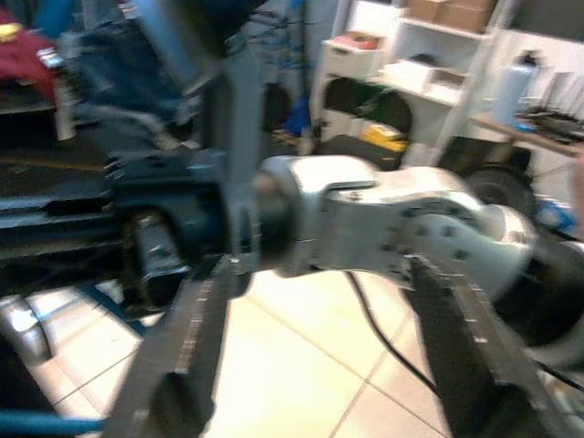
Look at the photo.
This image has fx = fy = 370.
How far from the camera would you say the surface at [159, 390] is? 2.5 in.
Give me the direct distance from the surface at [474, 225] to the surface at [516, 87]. 42.2 in.
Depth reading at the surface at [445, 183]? 7.5 in.
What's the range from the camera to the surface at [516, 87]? 40.8 in.
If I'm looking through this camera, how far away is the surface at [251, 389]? 38.7 in.
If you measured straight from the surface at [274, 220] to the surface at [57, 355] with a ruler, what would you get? 40.9 in.
